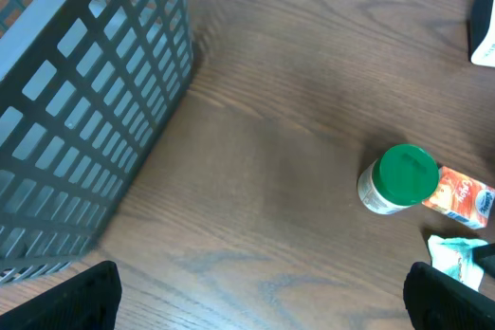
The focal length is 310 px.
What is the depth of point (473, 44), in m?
0.47
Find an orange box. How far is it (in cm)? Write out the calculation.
Position in the image: (463, 197)
Endpoints: (452, 217), (471, 178)
Span in pixels = √((471 - 452)² + (217 - 178)²) = 43 px
Real span ≈ 5.5 cm
Distance from the camera = focal length × real span / span in pixels = 310 × 5.5 / 43 = 39.7 cm
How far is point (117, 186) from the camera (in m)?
0.36
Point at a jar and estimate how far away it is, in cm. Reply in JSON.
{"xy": [397, 181], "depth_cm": 33.1}
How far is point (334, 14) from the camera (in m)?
0.50
